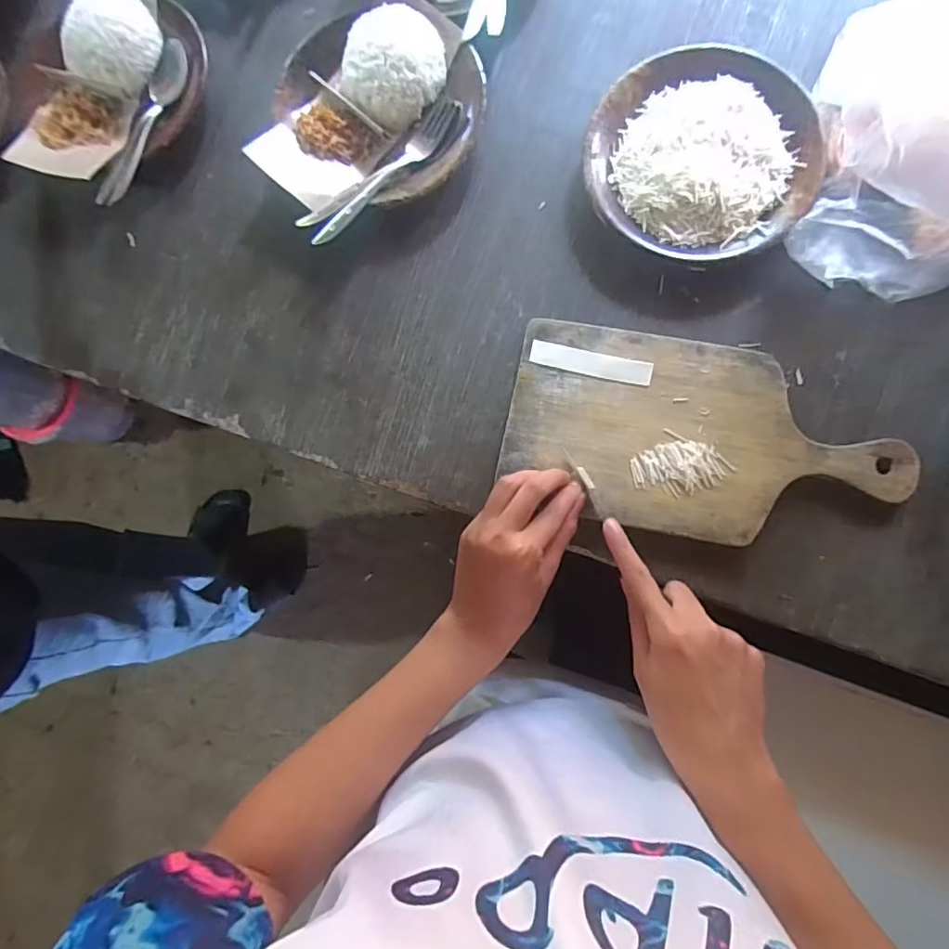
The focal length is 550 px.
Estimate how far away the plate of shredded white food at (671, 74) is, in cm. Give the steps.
Edge pixels: (583, 154), (826, 154)
Real size parallel to the image plane ≈ 20.5 cm
Apparent size = 826 − 583 = 243 px
Distance = focal length × real size / apparent size = 550 × 20.5 / 243 = 46.4 cm
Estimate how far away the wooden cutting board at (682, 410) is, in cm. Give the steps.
Edge pixels: (510, 399), (919, 480)
Real size parallel to the image plane ≈ 34.3 cm
Apparent size = √((919 − 510)² + (480 − 399)²) = 417 px
Distance = focal length × real size / apparent size = 550 × 34.3 / 417 = 45.2 cm
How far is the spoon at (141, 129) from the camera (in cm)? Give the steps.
Edge pixels: (179, 39), (105, 207)
Real size parallel to the image plane ≈ 17.3 cm
Apparent size = √((179 − 105)² + (207 − 39)²) = 184 px
Distance = focal length × real size / apparent size = 550 × 17.3 / 184 = 51.7 cm
